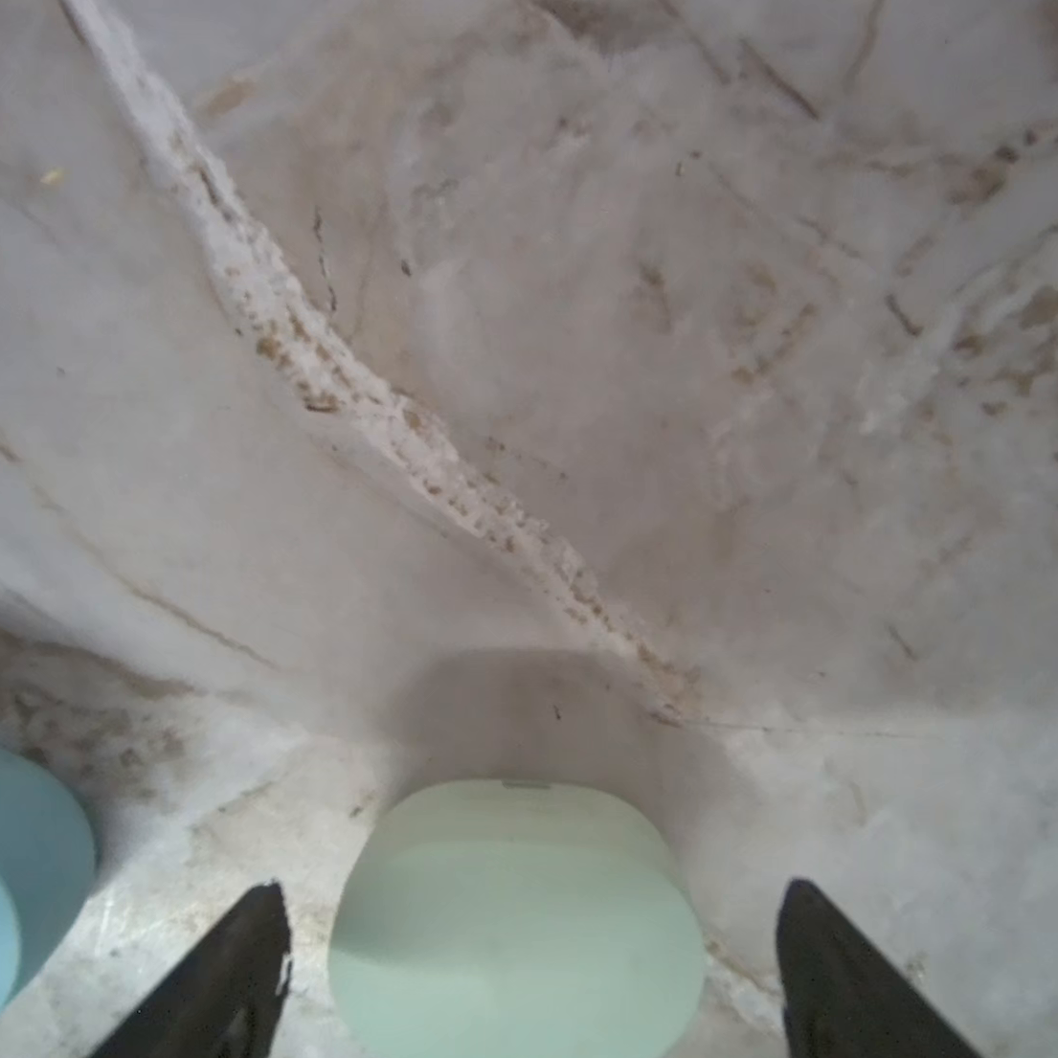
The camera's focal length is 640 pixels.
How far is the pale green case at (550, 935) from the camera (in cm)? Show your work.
True size ~ 5.6 cm
Edge pixels: (332, 927), (704, 942)
Size in the image = sqrt((704 - 332)**2 + (942 - 927)**2) = 372 px
Depth = focal length * true size / size in the image = 640 * 5.6 / 372 = 9.6 cm
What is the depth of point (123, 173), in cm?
10.3
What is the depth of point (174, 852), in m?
0.12
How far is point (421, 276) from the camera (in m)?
0.11
